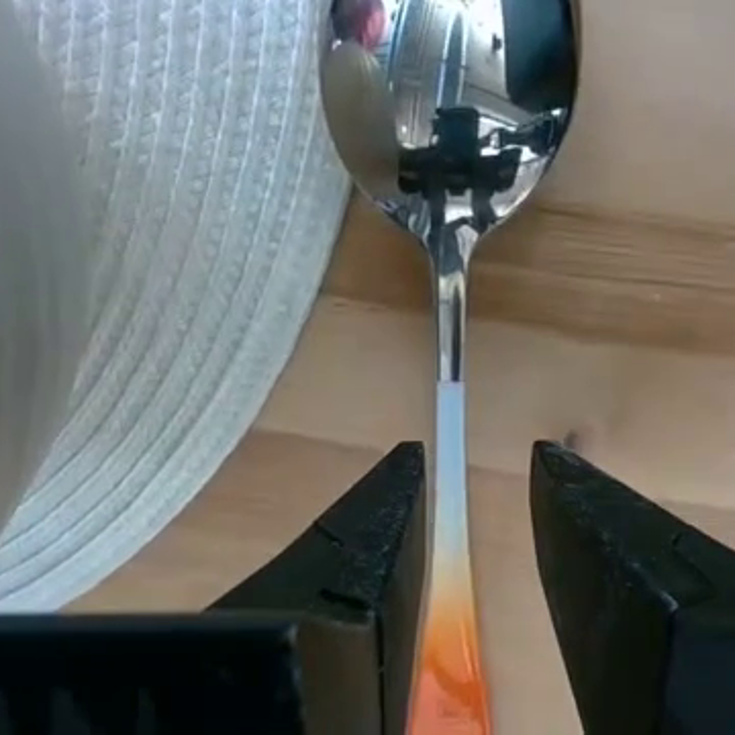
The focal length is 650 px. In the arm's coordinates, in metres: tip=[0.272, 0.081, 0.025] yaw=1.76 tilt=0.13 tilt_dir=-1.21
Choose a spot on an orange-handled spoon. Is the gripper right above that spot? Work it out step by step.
Orange-handled spoon: at (448, 307)
Where the gripper would land: (513, 417)
Error right in the picture ≈ -0.013 m
Error up in the picture ≈ 0.025 m
Picture right, in the arm's axes = (cos(yaw), sin(yaw)) = (cos(1.76), sin(1.76)) = (-0.188, 0.982)
Picture up, in the arm's axes = (-sin(yaw), cos(yaw)) = (-0.982, -0.188)
Move = error right × picture right + error up × picture up = -0.013 × (-0.188, 0.982) + 0.025 × (-0.982, -0.188) = (-0.022, -0.017) m
New position = tip + move = (0.272, 0.081) + (-0.022, -0.017) = (0.250, 0.064) m
Length of the move = √((-0.022)² + (-0.017)²) = 0.028 m
Lined up (within 0.02 m)? 0.028 ≥ 0.02, so no
